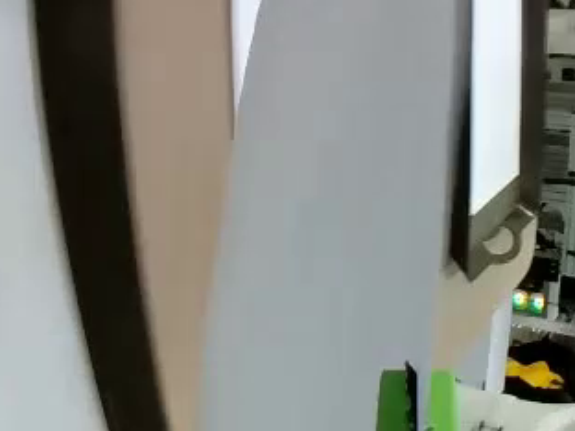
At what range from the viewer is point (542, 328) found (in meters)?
2.52

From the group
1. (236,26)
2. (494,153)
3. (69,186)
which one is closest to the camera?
(69,186)

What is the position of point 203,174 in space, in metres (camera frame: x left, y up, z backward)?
(0.049, 0.024, -0.384)

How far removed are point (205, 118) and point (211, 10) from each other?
62mm

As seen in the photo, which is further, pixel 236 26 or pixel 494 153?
pixel 494 153

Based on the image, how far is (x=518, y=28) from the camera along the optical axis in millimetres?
789

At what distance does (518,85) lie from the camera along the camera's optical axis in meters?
0.82

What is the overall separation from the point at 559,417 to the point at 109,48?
0.86 meters

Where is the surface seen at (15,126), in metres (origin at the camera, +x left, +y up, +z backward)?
(0.119, 0.037, -0.271)

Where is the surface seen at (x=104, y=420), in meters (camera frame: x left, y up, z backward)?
(0.100, -0.107, -0.334)

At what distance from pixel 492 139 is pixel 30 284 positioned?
0.61 m

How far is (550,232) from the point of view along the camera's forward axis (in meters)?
2.42

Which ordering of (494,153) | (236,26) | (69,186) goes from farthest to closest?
(494,153) > (236,26) > (69,186)

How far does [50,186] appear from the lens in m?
0.29

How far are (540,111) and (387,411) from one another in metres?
0.81

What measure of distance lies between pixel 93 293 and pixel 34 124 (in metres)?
0.09

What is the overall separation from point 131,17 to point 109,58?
0.159 feet

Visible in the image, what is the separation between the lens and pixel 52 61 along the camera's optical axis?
280 mm

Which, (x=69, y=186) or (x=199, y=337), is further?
(x=199, y=337)

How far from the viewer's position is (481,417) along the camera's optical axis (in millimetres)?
915

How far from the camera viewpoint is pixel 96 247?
0.31m

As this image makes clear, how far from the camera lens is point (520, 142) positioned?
0.85 m
